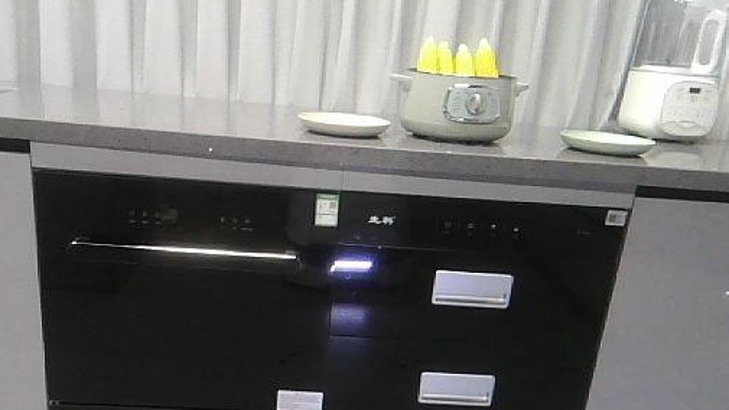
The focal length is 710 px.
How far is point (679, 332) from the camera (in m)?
1.55
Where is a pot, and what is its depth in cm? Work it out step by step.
Pixel: (445, 106)
Edge pixels: (401, 103), (512, 110)
Size in pixels = √((512 − 401)² + (110 − 103)²) = 111 px
Physical size ≈ 23.1 cm
Distance from the camera = focal length × physical size / size in pixels = 710 × 23.1 / 111 = 147.8 cm
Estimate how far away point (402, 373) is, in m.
1.56
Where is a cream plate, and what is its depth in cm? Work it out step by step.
Pixel: (326, 123)
Edge pixels: (301, 122), (386, 127)
Size in pixels = √((386 − 301)² + (127 − 122)²) = 85 px
Physical size ≈ 17.4 cm
Distance from the camera = focal length × physical size / size in pixels = 710 × 17.4 / 85 = 145.3 cm
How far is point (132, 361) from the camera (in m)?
1.51
